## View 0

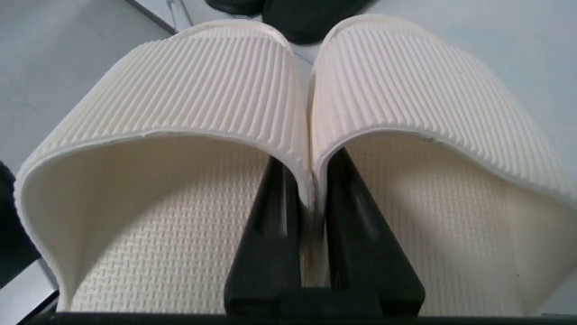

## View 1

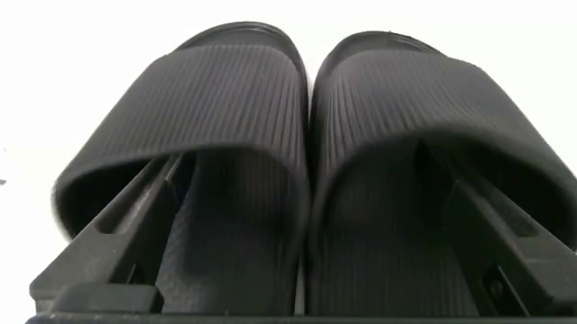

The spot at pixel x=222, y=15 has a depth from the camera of 277 millimetres.
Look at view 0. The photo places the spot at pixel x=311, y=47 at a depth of 317 millimetres.
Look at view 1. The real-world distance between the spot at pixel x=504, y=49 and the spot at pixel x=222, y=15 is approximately 252 millimetres.
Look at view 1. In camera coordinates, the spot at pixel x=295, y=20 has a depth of 269 millimetres.
